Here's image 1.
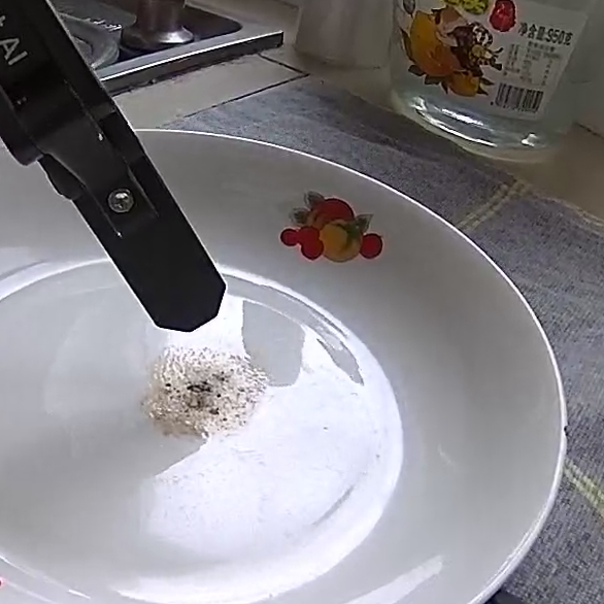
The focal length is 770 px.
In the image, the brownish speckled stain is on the left.
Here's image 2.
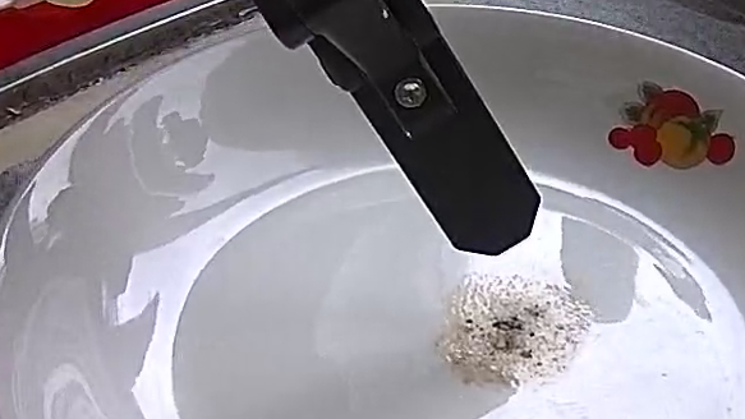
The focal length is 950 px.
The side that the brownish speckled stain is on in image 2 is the right.
